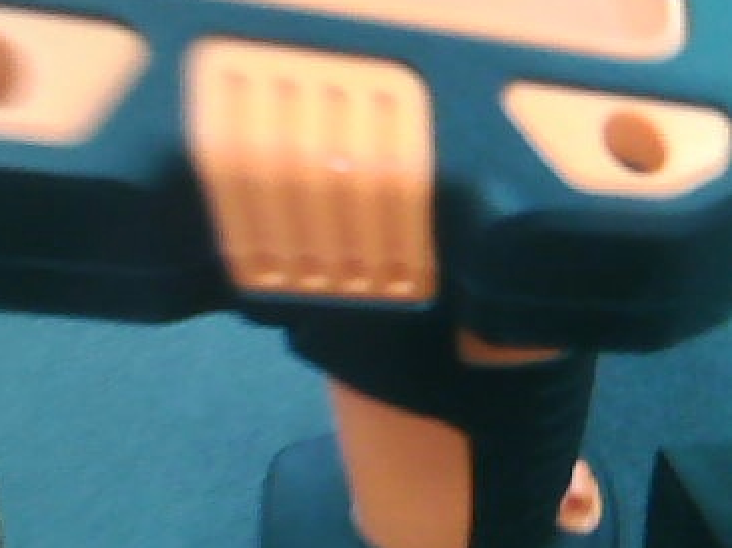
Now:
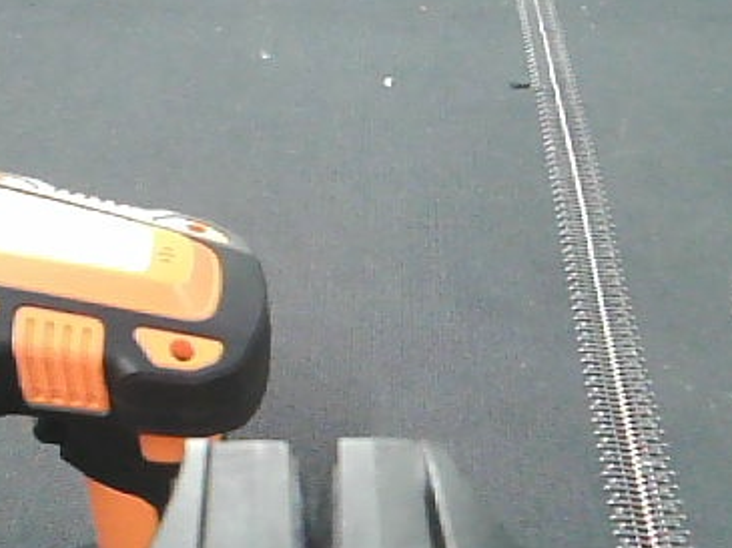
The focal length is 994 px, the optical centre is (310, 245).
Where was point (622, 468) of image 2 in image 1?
out of view
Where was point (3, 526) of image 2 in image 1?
[180, 399]
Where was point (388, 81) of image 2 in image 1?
out of view
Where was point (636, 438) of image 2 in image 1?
out of view
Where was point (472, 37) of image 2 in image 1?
out of view
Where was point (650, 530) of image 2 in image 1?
out of view
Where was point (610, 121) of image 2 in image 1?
out of view
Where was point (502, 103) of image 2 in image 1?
out of view
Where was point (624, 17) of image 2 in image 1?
out of view
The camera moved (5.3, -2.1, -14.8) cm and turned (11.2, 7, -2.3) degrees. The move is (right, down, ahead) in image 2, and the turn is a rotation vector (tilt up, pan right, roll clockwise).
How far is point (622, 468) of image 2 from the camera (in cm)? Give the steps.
In image 1: out of view, so can't triangulate
Depth by eye ~ 41.6 cm
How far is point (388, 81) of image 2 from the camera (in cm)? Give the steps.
In image 1: out of view, so can't triangulate
Depth by eye ~ 67.7 cm
